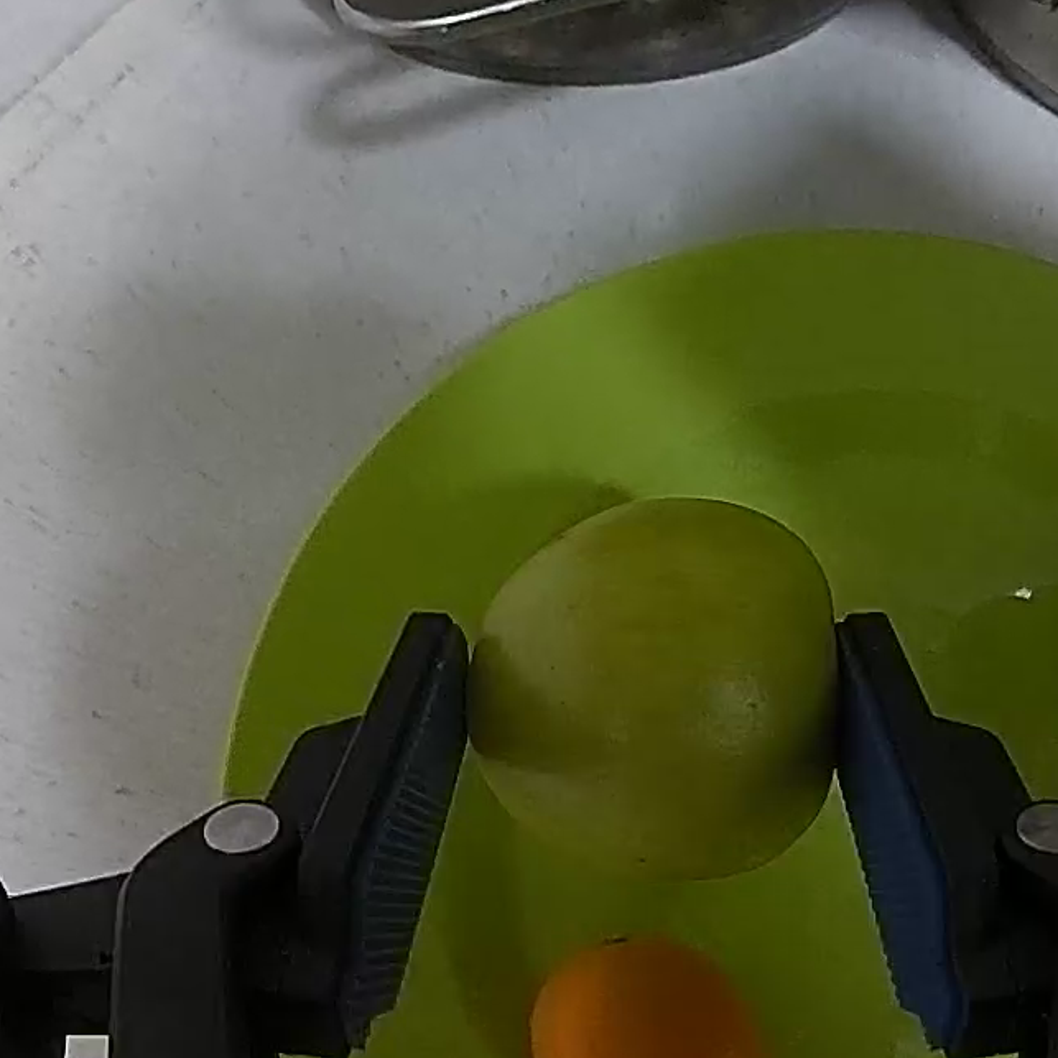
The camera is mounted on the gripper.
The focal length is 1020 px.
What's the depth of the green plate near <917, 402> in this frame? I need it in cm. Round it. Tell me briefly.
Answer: The green plate near <917, 402> sits 19 cm from the camera.
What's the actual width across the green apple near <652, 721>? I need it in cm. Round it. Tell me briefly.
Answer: The green apple near <652, 721> has a width of 4 cm.
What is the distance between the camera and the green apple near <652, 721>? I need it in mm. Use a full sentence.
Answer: The camera sees the green apple near <652, 721> at a depth of 102 mm.
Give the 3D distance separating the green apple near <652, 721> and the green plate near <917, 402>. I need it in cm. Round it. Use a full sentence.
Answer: A straight line from the green apple near <652, 721> to the green plate near <917, 402> would be 11 cm long.
